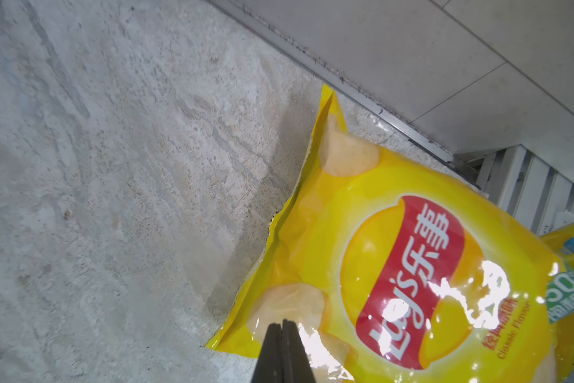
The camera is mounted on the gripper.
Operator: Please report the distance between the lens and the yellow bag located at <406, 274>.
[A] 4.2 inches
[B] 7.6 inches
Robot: A
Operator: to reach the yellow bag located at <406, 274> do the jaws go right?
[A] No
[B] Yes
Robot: B
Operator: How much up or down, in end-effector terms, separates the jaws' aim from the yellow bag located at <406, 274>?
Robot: Up 0.5 inches
